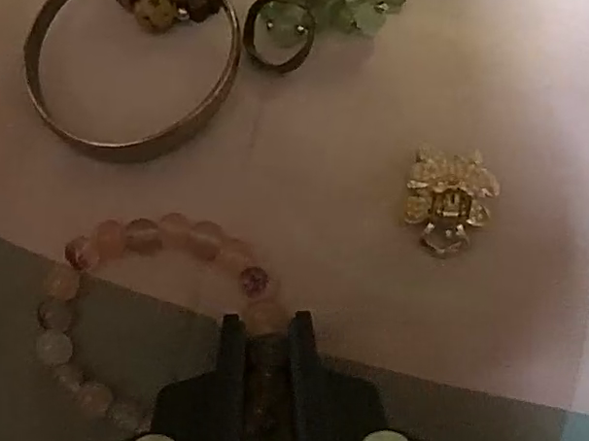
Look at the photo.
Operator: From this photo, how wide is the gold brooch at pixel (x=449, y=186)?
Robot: Best guess: 19mm.
